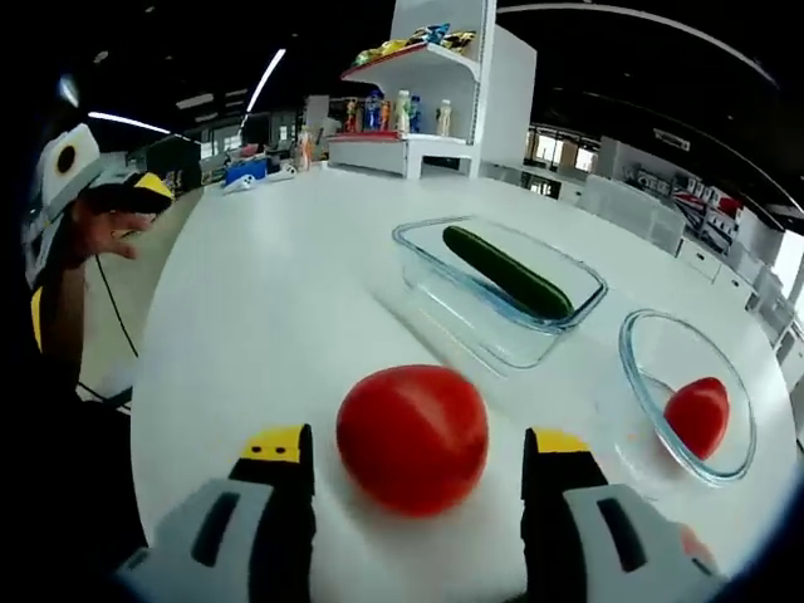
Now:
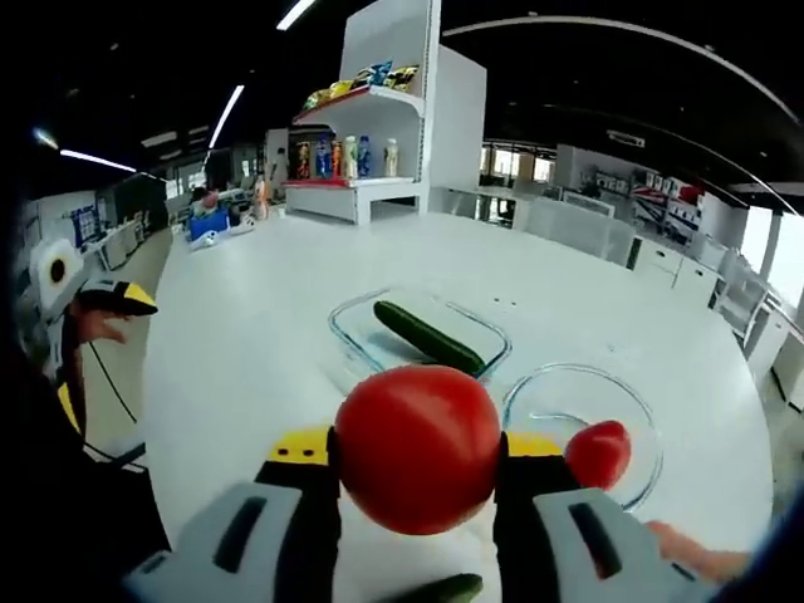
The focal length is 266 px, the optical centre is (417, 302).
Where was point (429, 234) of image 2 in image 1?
[481, 194]
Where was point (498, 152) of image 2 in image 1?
[541, 138]
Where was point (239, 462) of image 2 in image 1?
[248, 404]
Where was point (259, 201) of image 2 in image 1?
[301, 152]
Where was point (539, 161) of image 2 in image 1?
[582, 151]
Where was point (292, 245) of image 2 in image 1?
[336, 190]
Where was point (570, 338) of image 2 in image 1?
[639, 305]
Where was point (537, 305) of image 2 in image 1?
[602, 269]
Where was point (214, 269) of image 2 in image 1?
[248, 211]
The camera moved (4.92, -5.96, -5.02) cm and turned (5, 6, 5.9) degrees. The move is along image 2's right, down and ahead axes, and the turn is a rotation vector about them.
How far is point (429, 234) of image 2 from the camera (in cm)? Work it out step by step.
In image 1: (481, 194)
Lens distortion: too large to triangulate
Depth by eye ~ 84.9 cm
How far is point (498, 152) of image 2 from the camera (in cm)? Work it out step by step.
In image 1: (541, 138)
Lens distortion: too large to triangulate
Depth by eye ~ 571.3 cm
